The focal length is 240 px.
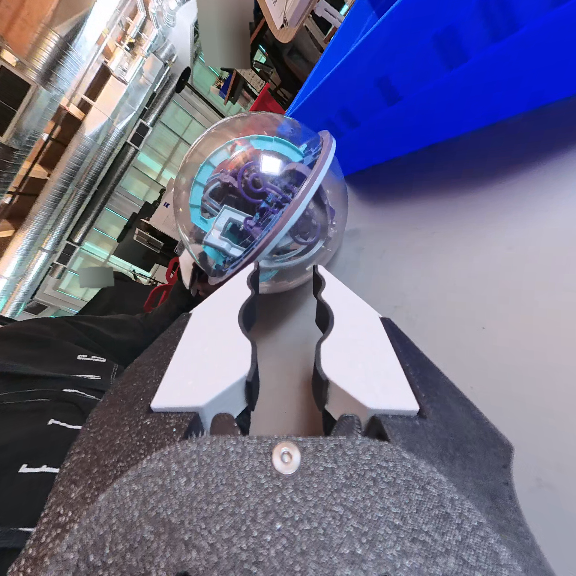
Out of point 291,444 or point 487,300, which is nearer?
point 291,444

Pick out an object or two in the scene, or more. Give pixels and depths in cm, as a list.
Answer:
- blue bin (452,93): 16.4 cm
- grey table (436,280): 14.7 cm
- maze ball (258,205): 16.3 cm

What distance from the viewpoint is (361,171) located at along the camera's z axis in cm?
29.4

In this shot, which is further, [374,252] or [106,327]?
[106,327]

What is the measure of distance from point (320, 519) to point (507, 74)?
0.226 m

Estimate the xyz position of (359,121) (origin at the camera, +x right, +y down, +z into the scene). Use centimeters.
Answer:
(6.7, -15.5, 22.6)

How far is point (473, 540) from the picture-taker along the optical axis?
0.130 feet

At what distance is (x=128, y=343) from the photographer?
0.461 metres

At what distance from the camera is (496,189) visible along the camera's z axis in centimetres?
14.6

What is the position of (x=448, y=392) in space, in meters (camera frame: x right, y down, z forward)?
(0.044, 0.029, 0.066)

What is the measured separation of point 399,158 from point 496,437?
0.242 meters

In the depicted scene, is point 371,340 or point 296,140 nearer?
point 371,340

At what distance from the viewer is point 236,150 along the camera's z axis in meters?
0.171

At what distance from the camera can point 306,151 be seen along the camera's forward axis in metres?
0.167

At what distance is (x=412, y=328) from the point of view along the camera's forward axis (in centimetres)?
14.4

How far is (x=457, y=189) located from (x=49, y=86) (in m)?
4.157

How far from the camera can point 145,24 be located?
171.12 inches

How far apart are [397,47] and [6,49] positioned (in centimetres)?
418.8
